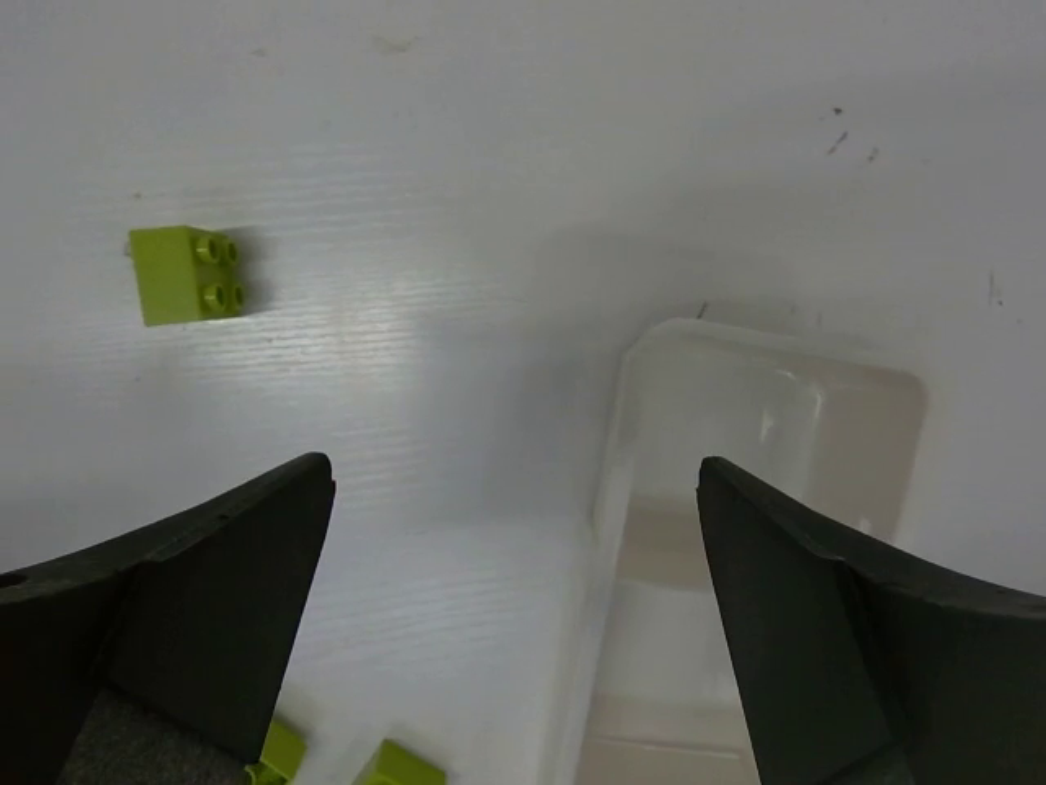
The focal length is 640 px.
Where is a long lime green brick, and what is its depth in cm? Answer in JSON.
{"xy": [187, 277], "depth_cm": 21.0}
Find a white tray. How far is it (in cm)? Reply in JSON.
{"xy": [826, 424], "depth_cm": 25.6}
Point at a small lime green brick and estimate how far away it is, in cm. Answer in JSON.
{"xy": [285, 748], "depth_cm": 25.8}
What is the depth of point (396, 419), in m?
0.250
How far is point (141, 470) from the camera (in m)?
0.249
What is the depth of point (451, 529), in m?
0.257
